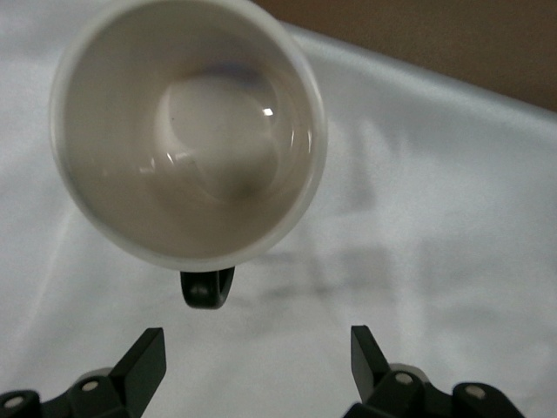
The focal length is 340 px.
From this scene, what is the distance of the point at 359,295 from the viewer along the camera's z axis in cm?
21.9

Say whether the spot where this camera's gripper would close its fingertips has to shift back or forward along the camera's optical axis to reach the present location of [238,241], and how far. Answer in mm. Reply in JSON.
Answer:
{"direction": "back", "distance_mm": 21}

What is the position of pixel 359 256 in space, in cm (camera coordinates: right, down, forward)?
(5.0, 2.9, 21.3)

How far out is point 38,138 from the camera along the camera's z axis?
0.201 m

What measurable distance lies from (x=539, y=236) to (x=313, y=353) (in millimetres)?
162

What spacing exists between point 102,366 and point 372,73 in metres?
0.262

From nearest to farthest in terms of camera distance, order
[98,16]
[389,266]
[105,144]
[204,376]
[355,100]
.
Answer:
[98,16]
[105,144]
[355,100]
[389,266]
[204,376]

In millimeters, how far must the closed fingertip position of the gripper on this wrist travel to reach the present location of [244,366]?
85

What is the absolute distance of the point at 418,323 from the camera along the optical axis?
0.222 meters

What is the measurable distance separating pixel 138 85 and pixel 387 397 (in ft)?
0.541

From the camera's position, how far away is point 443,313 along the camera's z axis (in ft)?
0.723

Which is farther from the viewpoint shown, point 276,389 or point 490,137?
point 276,389

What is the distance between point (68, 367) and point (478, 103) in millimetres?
318

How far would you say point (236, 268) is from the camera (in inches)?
8.56

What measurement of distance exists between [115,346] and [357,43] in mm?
249

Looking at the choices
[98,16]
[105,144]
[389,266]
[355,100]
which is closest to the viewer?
[98,16]

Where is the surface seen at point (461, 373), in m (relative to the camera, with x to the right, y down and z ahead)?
(0.125, 0.112, 0.230)

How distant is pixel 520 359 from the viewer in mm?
227

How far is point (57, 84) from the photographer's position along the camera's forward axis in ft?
0.391

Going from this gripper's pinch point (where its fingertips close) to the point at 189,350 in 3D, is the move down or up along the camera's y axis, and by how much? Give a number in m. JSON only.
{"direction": "down", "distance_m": 0.037}

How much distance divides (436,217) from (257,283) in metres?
0.120

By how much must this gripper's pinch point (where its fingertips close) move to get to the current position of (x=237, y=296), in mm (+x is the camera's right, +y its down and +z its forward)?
(-18, -3, 58)

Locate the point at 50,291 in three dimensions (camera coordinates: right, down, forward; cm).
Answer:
(-15.4, 5.4, 22.4)

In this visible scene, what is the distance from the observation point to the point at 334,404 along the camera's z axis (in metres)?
0.238

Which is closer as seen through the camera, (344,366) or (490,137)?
(490,137)

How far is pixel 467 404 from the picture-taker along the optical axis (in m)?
0.092

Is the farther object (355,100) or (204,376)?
(204,376)
